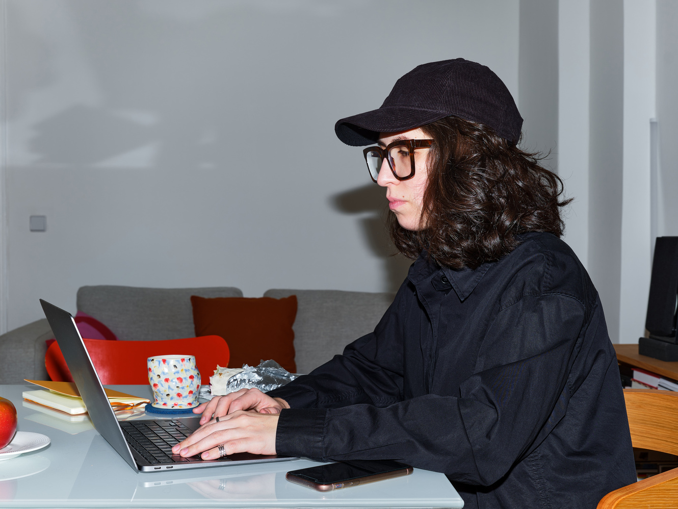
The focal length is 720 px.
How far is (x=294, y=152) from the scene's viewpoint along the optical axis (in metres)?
3.76

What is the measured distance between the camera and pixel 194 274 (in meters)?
3.72

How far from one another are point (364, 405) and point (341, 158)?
2.89m

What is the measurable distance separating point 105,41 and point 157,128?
1.68ft

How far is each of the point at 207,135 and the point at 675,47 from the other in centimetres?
217

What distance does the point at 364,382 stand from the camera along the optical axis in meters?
1.34

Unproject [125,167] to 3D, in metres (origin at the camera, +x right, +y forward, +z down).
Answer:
(-1.10, 3.68, -0.45)

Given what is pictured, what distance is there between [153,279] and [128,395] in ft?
8.04

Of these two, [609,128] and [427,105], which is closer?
[427,105]

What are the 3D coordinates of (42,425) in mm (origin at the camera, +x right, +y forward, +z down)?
(-476, 1132, 273)

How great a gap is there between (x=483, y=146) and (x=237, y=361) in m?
2.23

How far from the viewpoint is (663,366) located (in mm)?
2118

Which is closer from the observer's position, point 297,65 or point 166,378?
point 166,378

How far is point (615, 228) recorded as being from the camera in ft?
9.88

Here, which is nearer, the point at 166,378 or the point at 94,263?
the point at 166,378

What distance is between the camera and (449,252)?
3.68 ft

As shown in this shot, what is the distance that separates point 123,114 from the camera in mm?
3677

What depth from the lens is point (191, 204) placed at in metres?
3.71

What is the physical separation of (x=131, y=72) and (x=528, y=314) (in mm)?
3184

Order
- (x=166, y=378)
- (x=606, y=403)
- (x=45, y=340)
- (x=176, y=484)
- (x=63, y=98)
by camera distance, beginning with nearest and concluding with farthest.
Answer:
(x=176, y=484)
(x=606, y=403)
(x=166, y=378)
(x=45, y=340)
(x=63, y=98)

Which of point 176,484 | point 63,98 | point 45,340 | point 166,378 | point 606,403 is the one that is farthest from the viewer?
point 63,98

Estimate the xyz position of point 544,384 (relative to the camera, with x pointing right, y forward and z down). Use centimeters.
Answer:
(27, 93, 17)

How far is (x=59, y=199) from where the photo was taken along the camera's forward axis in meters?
3.66
